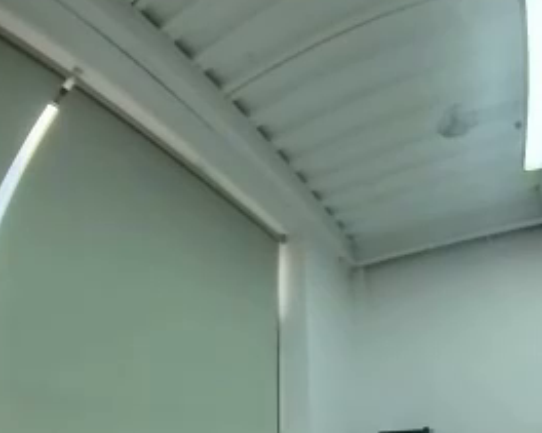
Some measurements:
Along the viewing direction, how far away is pixel (177, 427)? Give it in m. Reply in plain English.
Answer:
Pixel (177, 427) has a depth from the camera of 1.16m.
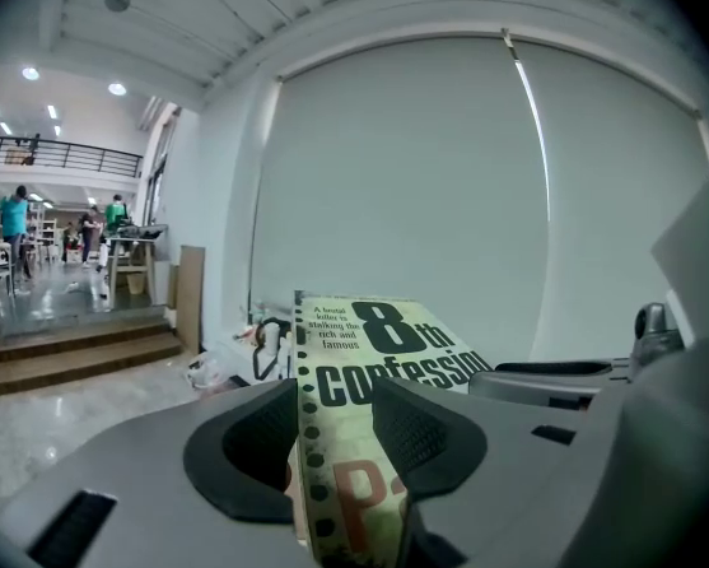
Along the viewing direction, how far away is pixel (321, 106)? Give it in m. Reply in plain English.
Answer:
Pixel (321, 106) has a depth from the camera of 1.02m.
